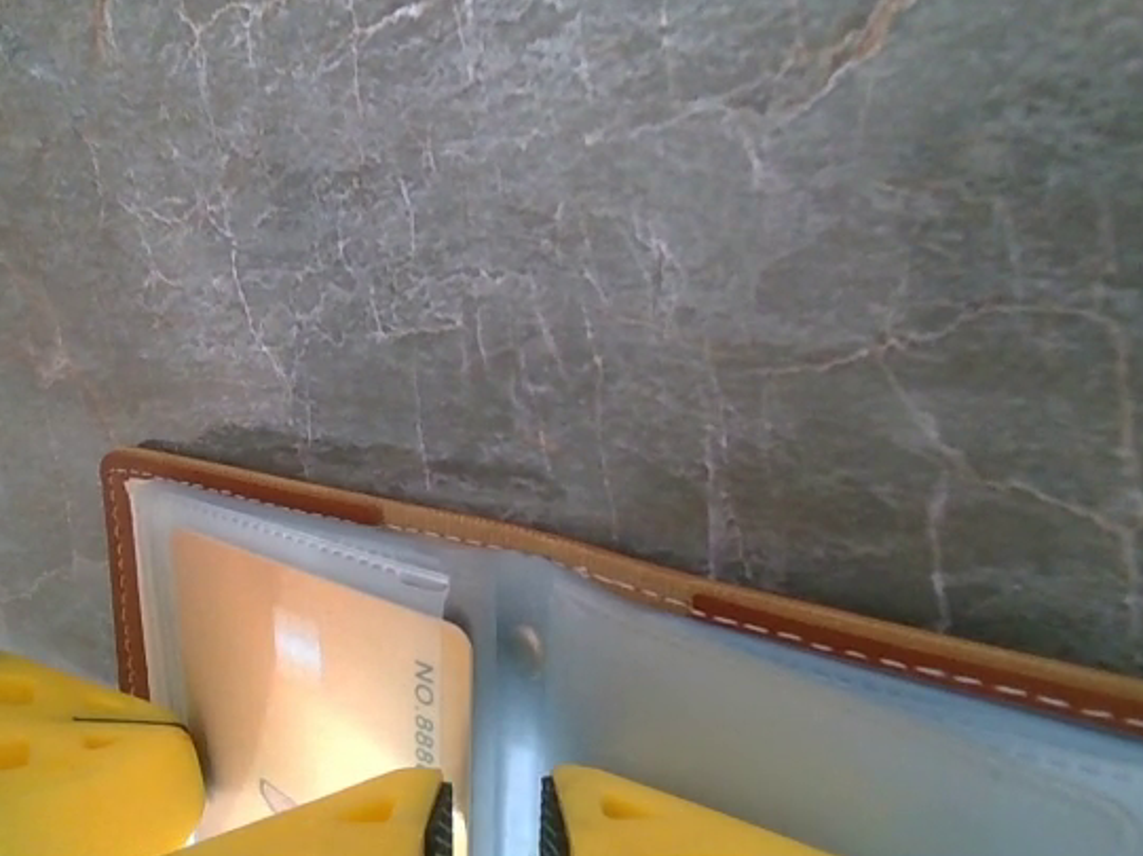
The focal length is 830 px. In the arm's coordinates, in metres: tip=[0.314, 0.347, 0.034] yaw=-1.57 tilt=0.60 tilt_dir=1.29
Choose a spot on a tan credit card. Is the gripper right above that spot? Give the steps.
Tan credit card: at (324, 687)
Where the gripper would land: (506, 793)
Error right in the picture ≈ -0.028 m
Error up in the picture ≈ 0.005 m
Picture right, in the arm's axes = (cos(yaw), sin(yaw)) = (cos(-1.57), sin(-1.57)) = (0.001, -1.000)
Picture up, in the arm's axes = (-sin(yaw), cos(yaw)) = (1.000, 0.001)
Move = error right · picture right + error up · picture up = -0.028 · (0.001, -1.000) + 0.005 · (1.000, 0.001) = (0.005, 0.028) m
New position = tip + move = (0.314, 0.347) + (0.005, 0.028) = (0.319, 0.375) m
Length of the move = √(0.005² + 0.028²) = 0.028 m
Lined up (within 0.02 m)? 0.028 ≥ 0.02, so no
